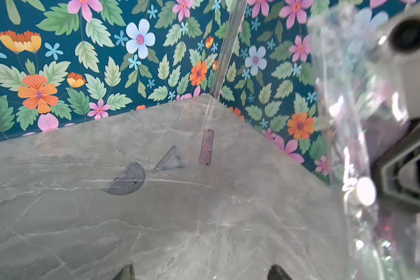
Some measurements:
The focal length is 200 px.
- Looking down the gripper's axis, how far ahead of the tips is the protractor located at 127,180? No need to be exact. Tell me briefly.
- Around 12 inches forward.
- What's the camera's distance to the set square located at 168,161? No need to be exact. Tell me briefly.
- 20 inches.
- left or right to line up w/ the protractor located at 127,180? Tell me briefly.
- Left, I think.
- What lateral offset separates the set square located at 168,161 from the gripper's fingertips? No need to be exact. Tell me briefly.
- Should be 4 inches to the left.
